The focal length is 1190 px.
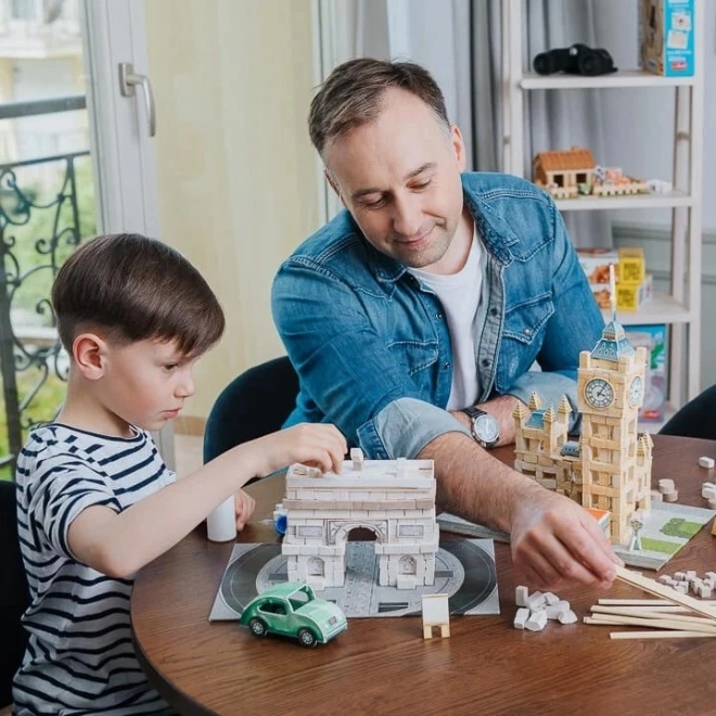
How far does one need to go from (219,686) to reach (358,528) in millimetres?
390

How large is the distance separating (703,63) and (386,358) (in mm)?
1892

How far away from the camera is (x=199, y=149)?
10.8 feet

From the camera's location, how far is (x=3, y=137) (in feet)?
8.88

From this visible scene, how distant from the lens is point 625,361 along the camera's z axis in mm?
1354

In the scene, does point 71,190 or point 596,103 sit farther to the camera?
point 596,103

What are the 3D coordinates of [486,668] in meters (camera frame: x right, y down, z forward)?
(0.13, 0.31, 1.17)

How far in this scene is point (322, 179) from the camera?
3580mm

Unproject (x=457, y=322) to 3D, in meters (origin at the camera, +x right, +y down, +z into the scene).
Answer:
(0.16, -0.06, 1.91)

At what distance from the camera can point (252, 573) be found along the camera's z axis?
4.59 feet

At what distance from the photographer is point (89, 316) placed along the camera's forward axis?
4.93 ft

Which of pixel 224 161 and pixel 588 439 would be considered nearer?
pixel 588 439

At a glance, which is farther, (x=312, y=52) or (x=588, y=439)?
(x=312, y=52)

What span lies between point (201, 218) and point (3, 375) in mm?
810

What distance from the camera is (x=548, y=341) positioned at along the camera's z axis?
2.03 m

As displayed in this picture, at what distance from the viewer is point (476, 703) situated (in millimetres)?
1116

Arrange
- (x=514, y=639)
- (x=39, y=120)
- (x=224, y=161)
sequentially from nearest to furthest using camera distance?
(x=514, y=639), (x=39, y=120), (x=224, y=161)

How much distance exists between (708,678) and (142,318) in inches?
30.8

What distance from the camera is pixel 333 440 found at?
137 cm

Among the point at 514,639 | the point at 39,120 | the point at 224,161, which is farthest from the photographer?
the point at 224,161

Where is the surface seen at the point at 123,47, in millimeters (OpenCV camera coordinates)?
(-560, -741, 2838)

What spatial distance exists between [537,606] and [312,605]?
241 mm

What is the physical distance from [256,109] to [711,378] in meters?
1.57
